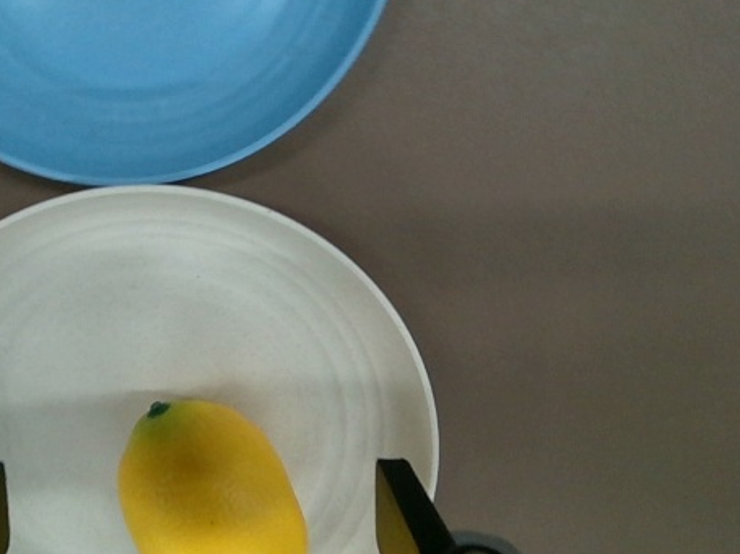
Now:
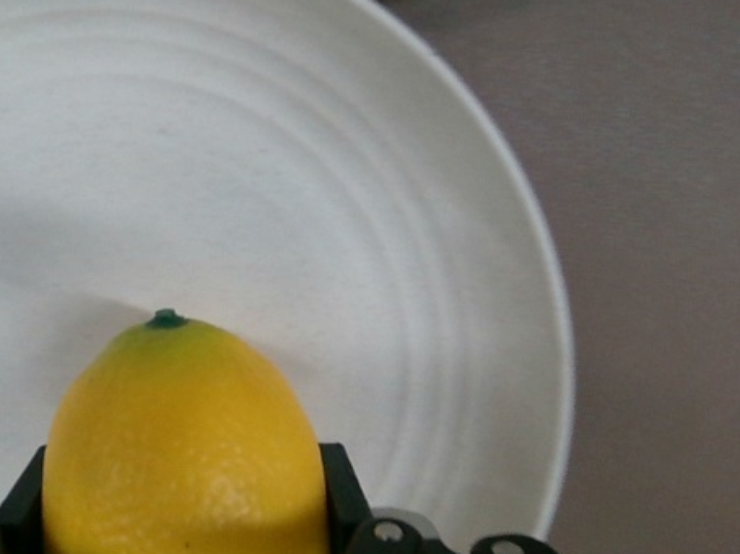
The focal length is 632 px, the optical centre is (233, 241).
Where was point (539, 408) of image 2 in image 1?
[415, 381]
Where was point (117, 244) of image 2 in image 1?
[131, 359]
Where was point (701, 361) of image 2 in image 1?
[537, 300]
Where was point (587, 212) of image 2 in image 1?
[425, 233]
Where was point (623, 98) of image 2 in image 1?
[424, 153]
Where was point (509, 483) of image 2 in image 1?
[415, 428]
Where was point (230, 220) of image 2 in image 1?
[193, 322]
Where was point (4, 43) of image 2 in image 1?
[20, 272]
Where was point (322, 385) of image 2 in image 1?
[287, 400]
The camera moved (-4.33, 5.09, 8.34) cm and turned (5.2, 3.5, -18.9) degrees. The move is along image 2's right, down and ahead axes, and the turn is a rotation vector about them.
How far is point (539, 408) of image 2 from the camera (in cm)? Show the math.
Match in image 1: (415, 381)
Lens distortion: small
With the camera's turn undone = (415, 381) rotated by (-5.2, -3.5, 18.9) degrees = (314, 486)
Shift in x = 314 - 539 = -225 px
Pixels from centre = 314 - 233 = 81 px
Depth = (focal length * move right - pixels from centre * move ahead) / shift = (632 * (-4.33) - 81 * 8.34) / (-225) = (-2736.56 - 675.54) / (-225) = -3412.1 / (-225) = 15.2 cm
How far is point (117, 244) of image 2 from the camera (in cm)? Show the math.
Match in image 1: (131, 359)
Lens distortion: small
With the camera's turn undone = (131, 359) rotated by (-5.2, -3.5, 18.9) degrees = (46, 373)
Shift in y = 373 - 244 = 129 px
Pixels from centre = 373 - 241 = 132 px
Depth = (focal length * move down - pixels from centre * move ahead) / shift = (632 * 5.09 - 132 * 8.34) / 129 = (3216.88 - 1100.88) / 129 = 2116 / 129 = 16.4 cm
